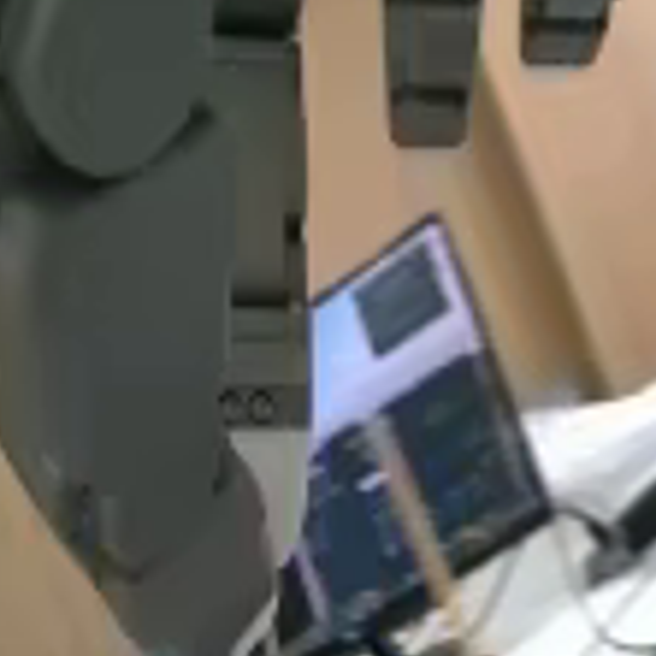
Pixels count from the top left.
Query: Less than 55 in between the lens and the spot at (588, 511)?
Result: yes
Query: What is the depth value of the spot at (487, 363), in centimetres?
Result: 98.1
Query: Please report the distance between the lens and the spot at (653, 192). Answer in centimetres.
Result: 246.2
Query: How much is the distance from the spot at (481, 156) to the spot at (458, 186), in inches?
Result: 4.3
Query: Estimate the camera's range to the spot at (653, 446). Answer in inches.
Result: 39.6
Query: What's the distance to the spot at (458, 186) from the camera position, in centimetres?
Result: 268.8
